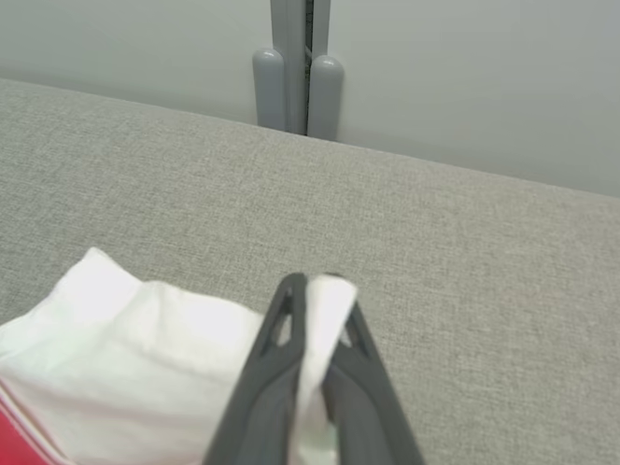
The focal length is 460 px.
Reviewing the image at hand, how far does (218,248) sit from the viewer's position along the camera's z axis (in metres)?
0.229

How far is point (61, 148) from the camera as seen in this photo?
274 mm

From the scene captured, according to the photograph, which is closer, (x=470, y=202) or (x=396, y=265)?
(x=396, y=265)

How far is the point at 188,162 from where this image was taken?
273mm

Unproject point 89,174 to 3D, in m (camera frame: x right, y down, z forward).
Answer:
(-0.124, -0.033, 0.260)

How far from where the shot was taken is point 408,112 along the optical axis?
555 mm

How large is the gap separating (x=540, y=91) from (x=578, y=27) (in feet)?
0.244

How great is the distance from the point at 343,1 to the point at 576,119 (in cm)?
28.1

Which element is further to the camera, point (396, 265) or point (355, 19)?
point (355, 19)

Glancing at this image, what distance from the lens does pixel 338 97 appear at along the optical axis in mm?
559

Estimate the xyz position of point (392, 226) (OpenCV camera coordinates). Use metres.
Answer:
(0.045, -0.003, 0.246)

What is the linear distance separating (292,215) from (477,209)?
0.107m

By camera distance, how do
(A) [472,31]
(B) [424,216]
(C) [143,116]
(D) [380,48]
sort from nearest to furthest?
1. (B) [424,216]
2. (C) [143,116]
3. (A) [472,31]
4. (D) [380,48]

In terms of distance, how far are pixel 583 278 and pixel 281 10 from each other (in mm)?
406

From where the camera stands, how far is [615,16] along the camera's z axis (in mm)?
406

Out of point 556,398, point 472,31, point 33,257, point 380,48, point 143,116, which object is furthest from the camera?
point 380,48

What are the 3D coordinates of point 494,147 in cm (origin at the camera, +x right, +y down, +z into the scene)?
(22.5, -10.3, 55.8)

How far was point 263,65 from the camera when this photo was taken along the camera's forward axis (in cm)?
54.1

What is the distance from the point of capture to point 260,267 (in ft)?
0.731

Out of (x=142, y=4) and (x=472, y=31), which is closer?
(x=472, y=31)

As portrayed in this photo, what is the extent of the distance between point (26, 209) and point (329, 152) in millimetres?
173

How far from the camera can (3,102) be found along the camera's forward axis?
0.304 metres

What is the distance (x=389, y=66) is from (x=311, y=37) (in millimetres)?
95
